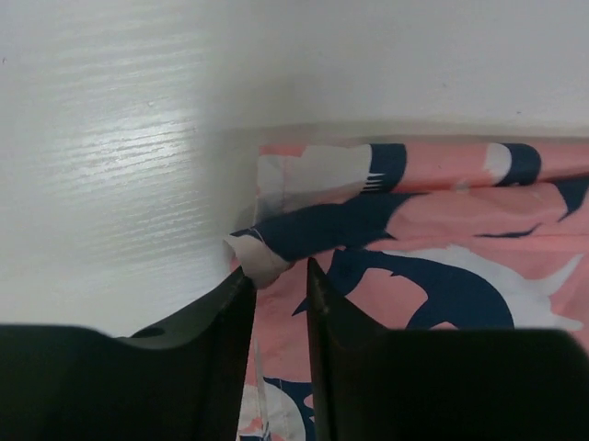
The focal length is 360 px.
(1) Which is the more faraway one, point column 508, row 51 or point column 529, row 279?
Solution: point column 529, row 279
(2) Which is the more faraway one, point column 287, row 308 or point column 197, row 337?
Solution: point column 287, row 308
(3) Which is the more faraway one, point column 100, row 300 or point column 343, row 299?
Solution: point column 100, row 300
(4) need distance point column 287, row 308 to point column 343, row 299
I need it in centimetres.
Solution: 7.7 cm
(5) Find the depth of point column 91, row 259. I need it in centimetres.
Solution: 16.1 cm
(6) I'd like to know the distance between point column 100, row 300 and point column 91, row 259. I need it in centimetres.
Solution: 2.2 cm
